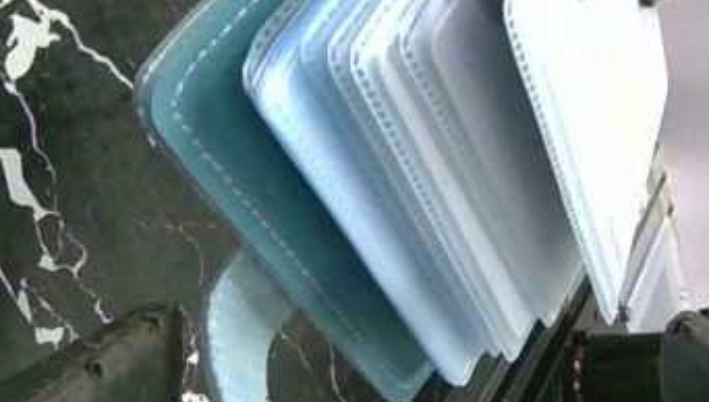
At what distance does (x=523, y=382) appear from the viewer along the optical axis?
444 millimetres

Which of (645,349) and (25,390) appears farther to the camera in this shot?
(645,349)

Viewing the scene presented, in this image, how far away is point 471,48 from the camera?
0.12 metres

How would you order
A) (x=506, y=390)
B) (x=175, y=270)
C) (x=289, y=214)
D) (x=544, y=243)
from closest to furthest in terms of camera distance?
(x=289, y=214) → (x=544, y=243) → (x=175, y=270) → (x=506, y=390)

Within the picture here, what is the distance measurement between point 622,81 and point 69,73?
0.14 metres

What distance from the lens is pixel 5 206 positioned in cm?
21.0

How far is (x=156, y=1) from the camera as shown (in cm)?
25.9

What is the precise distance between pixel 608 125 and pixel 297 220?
0.187 feet

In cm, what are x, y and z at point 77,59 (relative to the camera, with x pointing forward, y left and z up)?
(23.3, 6.9, 3.6)

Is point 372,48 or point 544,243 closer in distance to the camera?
point 372,48

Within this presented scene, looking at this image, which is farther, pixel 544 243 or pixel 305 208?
pixel 544 243

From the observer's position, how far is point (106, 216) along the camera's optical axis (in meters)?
0.23

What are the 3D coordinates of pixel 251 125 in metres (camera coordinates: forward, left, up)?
(0.115, 0.013, 0.009)

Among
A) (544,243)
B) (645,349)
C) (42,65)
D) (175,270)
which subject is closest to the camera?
(544,243)

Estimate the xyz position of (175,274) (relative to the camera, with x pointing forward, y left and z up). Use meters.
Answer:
(0.252, 0.049, -0.020)

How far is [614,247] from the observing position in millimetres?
159

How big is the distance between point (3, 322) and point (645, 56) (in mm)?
149

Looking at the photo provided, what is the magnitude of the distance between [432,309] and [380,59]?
51 millimetres

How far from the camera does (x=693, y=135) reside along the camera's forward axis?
2.283 ft

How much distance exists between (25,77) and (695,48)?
567mm

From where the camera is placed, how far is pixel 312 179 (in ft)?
0.37

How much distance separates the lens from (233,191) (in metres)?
0.12
